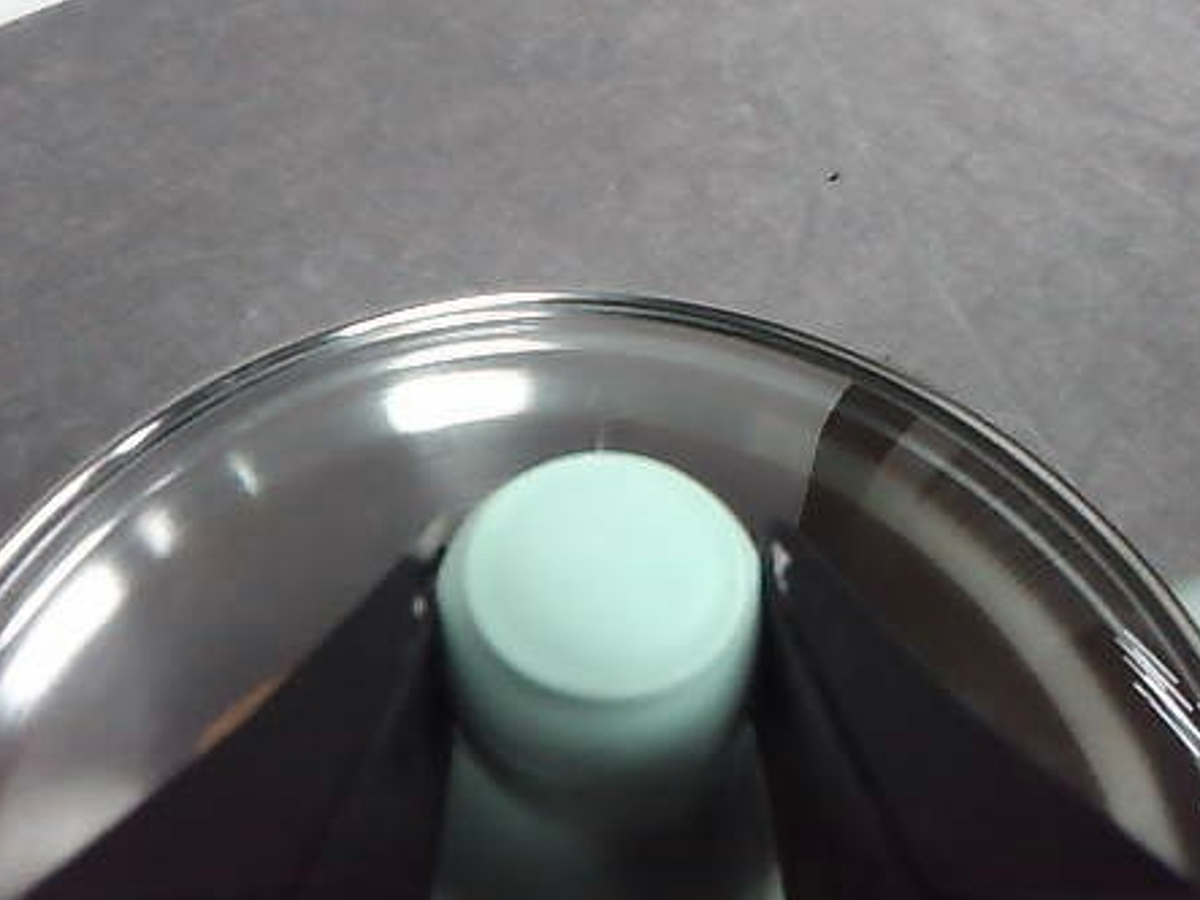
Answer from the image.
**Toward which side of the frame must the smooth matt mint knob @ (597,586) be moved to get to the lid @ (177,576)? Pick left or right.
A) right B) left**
B) left

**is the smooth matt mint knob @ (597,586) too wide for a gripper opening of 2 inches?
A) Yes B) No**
B) No

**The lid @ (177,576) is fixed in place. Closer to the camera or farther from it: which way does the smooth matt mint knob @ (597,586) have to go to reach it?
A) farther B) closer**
A) farther

